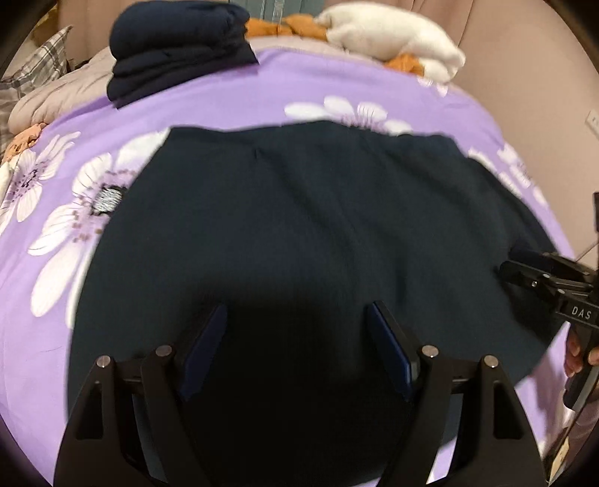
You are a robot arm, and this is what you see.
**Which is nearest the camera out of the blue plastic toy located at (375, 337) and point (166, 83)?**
I can't spot any blue plastic toy.

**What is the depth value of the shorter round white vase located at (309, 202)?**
This photo doesn't show any shorter round white vase.

**Does the photo show a purple flowered bedsheet? True or false?**
true

**Under 40 centimetres from the camera, the large dark navy garment located at (307, 232)? True or false?**
true

